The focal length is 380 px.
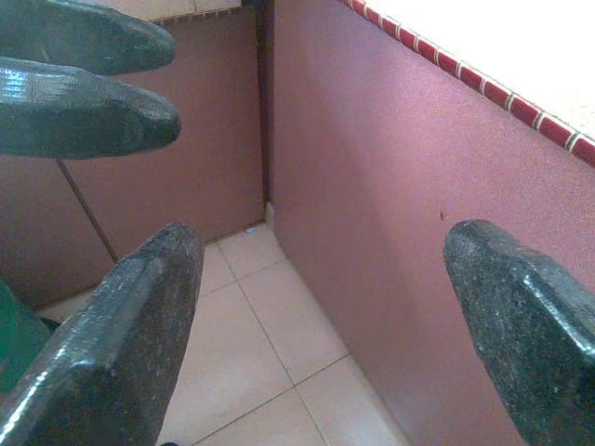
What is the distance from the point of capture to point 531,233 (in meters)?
0.298

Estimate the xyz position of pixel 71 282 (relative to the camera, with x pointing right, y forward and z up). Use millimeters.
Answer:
(-537, 883, -151)

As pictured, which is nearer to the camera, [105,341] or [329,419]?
[105,341]

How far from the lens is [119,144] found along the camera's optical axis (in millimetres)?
120

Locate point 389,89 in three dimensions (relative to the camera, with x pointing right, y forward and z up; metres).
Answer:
(0.095, 0.387, 0.134)

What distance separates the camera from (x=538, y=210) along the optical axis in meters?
0.283

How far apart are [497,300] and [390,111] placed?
13.95 inches

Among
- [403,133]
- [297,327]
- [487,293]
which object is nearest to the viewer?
[487,293]

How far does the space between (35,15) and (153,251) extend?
14.6 cm

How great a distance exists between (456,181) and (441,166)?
2.2 cm

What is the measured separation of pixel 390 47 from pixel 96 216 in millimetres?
678

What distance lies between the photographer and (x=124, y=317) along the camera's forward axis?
61 millimetres

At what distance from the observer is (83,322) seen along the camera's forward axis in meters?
0.060

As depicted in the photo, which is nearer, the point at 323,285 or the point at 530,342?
the point at 530,342

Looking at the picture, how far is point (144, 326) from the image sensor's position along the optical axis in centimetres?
6.4

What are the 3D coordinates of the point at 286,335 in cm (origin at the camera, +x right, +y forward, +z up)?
(-2.5, 85.6, -26.7)

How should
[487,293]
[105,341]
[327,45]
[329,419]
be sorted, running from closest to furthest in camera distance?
[105,341], [487,293], [327,45], [329,419]

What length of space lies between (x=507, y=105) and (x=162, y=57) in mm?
201

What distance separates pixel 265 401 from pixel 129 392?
793 millimetres

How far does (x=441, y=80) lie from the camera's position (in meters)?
0.319

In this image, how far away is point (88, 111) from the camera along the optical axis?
0.357 ft

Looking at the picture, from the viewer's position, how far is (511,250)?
0.077 metres

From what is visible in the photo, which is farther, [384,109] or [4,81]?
[384,109]
